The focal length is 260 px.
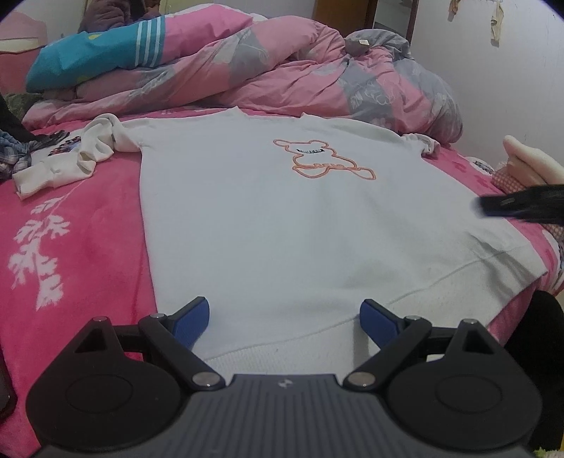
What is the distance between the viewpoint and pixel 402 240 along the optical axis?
24.1cm

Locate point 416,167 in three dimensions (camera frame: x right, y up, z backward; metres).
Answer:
(0.253, 0.141, -0.445)

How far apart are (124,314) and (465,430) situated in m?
0.167

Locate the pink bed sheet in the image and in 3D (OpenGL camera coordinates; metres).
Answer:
[71, 246], at (-0.170, -0.004, -0.159)

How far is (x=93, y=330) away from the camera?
7.5 centimetres

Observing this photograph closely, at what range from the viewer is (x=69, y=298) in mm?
125

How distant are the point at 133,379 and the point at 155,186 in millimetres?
227

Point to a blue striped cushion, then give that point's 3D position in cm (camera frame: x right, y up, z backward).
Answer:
(98, 52), at (-45.6, 46.6, -39.6)

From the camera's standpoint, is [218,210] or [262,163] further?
[262,163]

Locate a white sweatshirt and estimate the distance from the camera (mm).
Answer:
[282, 225], 229 mm

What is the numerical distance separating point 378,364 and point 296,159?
34.1 centimetres

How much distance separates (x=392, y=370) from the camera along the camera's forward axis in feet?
0.206

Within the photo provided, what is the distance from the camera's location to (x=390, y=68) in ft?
2.231

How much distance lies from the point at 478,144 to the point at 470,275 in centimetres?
158.7

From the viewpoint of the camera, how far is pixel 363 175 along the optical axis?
36.3 cm

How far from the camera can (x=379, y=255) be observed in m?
0.216

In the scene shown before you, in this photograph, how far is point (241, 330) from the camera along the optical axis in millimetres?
140

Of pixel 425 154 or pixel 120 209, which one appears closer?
pixel 120 209

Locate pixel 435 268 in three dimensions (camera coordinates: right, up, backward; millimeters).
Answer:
(140, -25, -214)
